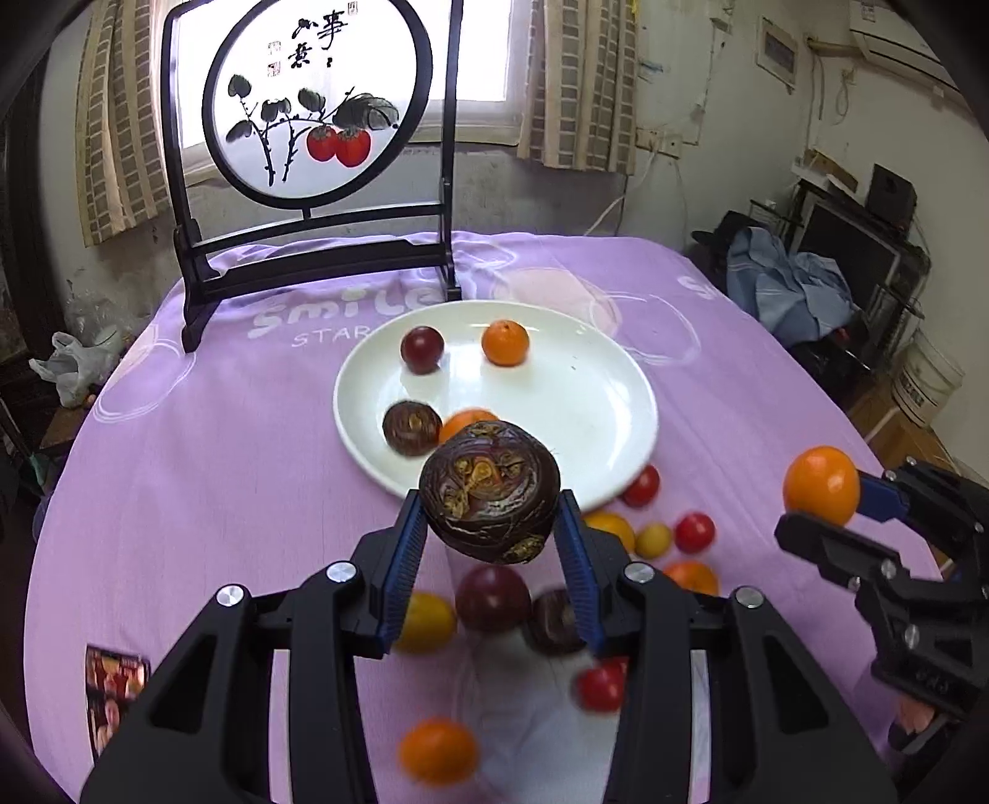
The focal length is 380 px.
> Suppose a radar at the camera lens pinged once. Would the echo off the small orange seen at column 506, row 339 arrive after the echo off the wrinkled dark fruit seen at column 489, row 487?
yes
> Suppose a depth-based mist overlay is applied to the picture. Which of the small orange seen at column 506, row 339 or the wrinkled dark fruit seen at column 489, row 487 would be hidden more by the mist?
the small orange
